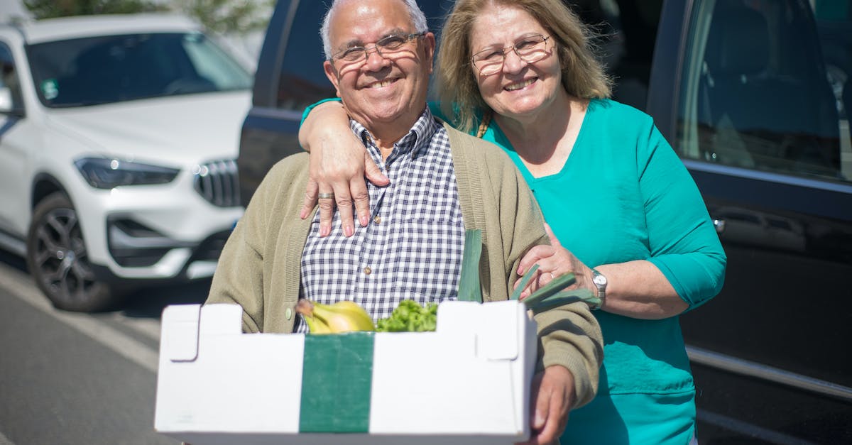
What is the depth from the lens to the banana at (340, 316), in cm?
277.2
